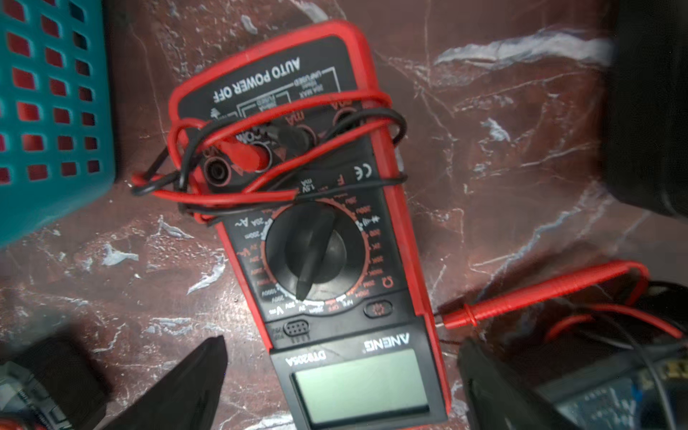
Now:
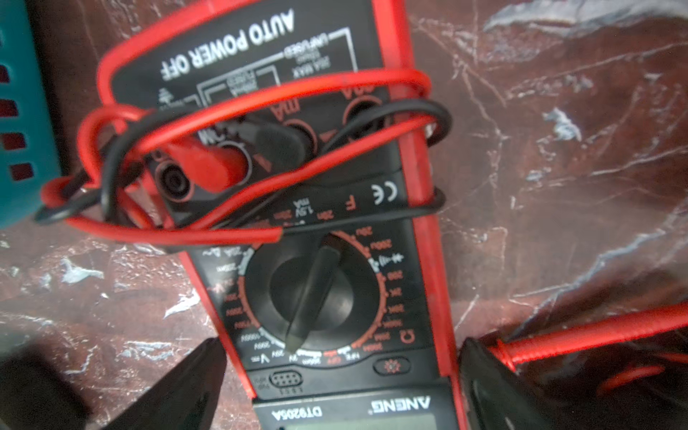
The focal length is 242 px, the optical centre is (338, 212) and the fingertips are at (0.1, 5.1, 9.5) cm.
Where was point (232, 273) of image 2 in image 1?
[256, 239]
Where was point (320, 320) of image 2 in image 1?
[321, 273]
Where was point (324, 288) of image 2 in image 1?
[323, 246]
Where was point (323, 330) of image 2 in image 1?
[324, 281]
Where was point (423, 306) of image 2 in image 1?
[397, 256]
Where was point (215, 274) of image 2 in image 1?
[243, 241]
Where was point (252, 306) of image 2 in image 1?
[270, 265]
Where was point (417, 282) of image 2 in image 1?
[391, 237]
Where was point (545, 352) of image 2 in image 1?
[499, 309]
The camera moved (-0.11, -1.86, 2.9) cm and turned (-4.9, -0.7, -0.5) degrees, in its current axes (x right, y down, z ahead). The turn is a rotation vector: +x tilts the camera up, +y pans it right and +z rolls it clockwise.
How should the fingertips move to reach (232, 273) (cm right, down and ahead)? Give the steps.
In image 1: (256, 239)
Lens distortion: small
With the camera's turn undone = (256, 239) rotated by (4.9, 0.7, 0.5) degrees = (260, 217)
Shift in y = 217 - 273 = -56 px
Pixels from centre = 217 - 212 = 5 px
Depth = (focal length · move down - pixels from centre · move ahead) / shift = (242 · (-1.86) - 5 · 2.9) / (-56) = (-450.12 - 14.5) / (-56) = -464.62 / (-56) = 8.3 cm
Right of the camera = (x - centre x) · depth / focal length = (232 - 338) · 8.3 / 242 = -3.6 cm
Down from the camera = (y - centre y) · depth / focal length = (273 - 212) · 8.3 / 242 = 2.1 cm
Offset = (right, down, depth) - fingertips = (-3.6, 2.1, 8.3) - (0.1, 5.1, 9.5) = (-3.7, -3.0, -1.2) cm
Between the fingers? no
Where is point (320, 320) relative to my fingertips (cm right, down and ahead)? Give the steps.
In image 1: (321, 273)
Lens distortion: small
With the camera's turn undone = (321, 273) rotated by (4.9, 0.7, 0.5) degrees = (324, 251)
Shift in y = 251 - 320 = -69 px
Pixels from centre = 251 - 212 = 39 px
Depth = (focal length · move down - pixels from centre · move ahead) / shift = (242 · (-1.86) - 39 · 2.9) / (-69) = (-450.12 - 113.1) / (-69) = -563.22 / (-69) = 8.2 cm
Right of the camera ≈ -0.6 cm
Down from the camera ≈ 3.4 cm
Offset = (right, down, depth) - fingertips = (-0.6, 3.4, 8.2) - (0.1, 5.1, 9.5) = (-0.7, -1.7, -1.3) cm
Between the fingers? no
